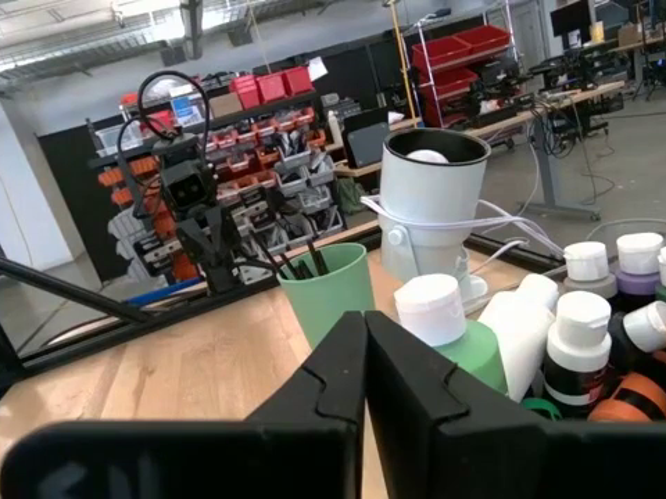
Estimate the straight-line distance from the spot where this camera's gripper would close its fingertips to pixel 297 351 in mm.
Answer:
435

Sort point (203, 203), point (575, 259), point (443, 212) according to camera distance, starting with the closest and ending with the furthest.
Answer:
point (575, 259) < point (443, 212) < point (203, 203)

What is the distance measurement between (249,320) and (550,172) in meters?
2.856

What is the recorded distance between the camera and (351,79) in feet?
15.832

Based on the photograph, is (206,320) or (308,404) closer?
(308,404)

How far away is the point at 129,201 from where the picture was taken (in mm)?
2465

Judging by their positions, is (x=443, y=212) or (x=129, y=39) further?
(x=129, y=39)

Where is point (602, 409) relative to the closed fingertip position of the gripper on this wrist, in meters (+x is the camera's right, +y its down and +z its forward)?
(0.157, 0.078, 0.168)

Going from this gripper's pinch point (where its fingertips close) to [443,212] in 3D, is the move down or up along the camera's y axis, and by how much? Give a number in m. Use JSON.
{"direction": "up", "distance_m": 0.056}

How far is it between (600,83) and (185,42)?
12.633ft

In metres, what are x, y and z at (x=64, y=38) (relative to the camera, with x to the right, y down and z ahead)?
(-2.513, -1.981, 4.119)

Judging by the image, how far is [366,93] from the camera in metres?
4.880

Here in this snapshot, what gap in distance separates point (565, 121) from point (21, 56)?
15.173ft

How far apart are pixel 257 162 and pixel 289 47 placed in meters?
3.127

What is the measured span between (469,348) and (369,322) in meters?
0.109

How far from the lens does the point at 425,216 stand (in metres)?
0.459

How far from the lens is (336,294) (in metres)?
0.390

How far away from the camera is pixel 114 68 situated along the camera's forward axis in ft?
14.952

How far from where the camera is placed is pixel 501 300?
0.328 metres

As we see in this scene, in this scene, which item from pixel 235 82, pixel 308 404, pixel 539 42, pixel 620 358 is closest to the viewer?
pixel 308 404

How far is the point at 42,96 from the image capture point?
4.441 m

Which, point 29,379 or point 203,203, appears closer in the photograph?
point 203,203

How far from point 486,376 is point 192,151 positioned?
1.732ft

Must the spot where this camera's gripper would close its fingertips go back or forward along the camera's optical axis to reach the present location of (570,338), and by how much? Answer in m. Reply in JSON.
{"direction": "forward", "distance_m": 0.165}

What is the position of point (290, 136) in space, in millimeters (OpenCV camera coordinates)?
(-210, -557, 2226)

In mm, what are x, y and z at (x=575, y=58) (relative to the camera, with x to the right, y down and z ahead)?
(1495, -1179, 2834)

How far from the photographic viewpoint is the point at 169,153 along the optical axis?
1.975 ft
